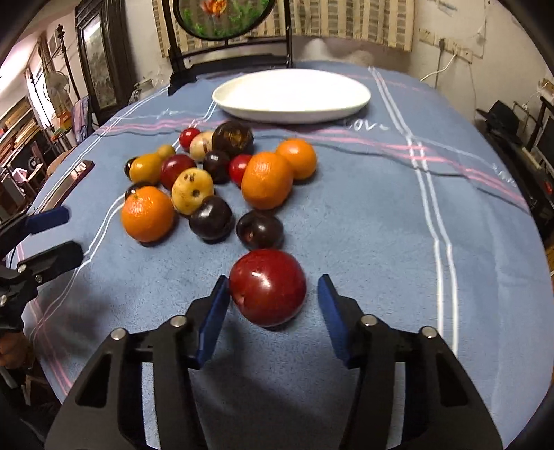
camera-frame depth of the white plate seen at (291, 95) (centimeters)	32
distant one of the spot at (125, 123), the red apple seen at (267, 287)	spot at (125, 123)
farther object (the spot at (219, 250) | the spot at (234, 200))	spot at (234, 200)
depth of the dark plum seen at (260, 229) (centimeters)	13
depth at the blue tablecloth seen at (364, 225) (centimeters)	15
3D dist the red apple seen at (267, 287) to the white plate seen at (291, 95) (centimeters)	35
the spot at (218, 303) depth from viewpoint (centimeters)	9
